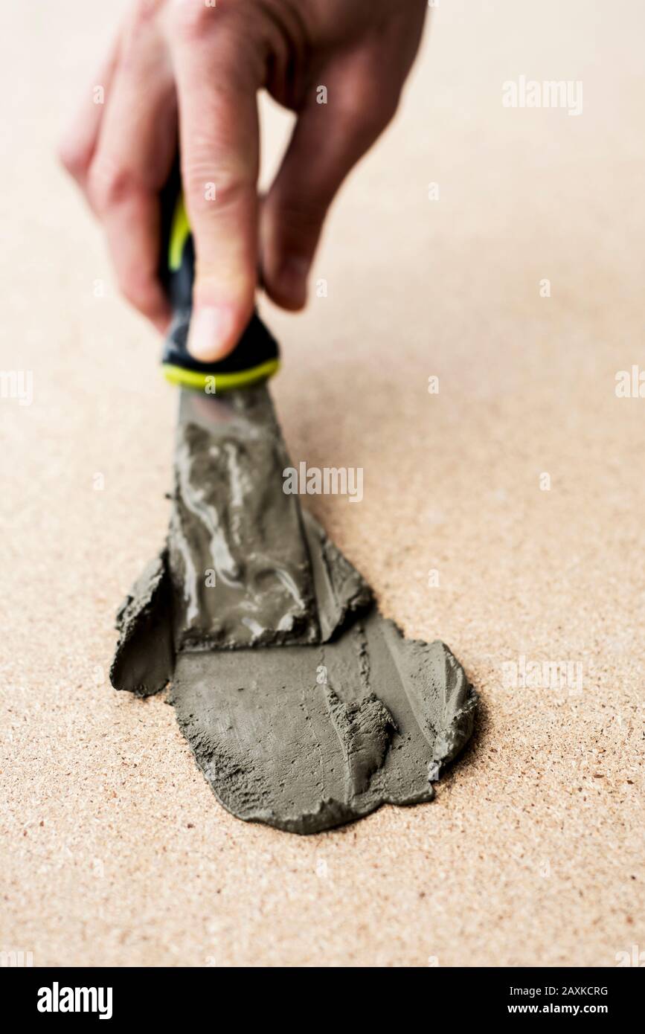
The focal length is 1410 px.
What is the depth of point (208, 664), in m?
0.312
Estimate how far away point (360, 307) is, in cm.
44.3
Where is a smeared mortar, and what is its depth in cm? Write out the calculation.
Location: (281, 644)
Endpoints: (179, 427), (374, 808)
Size in pixels = √((374 - 179)² + (808 - 427)²) = 428 px
True size ≈ 9.5 cm
Depth = focal length · true size / size in pixels = 1410 · 9.5 / 428 = 31.3 cm
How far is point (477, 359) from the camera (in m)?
0.416
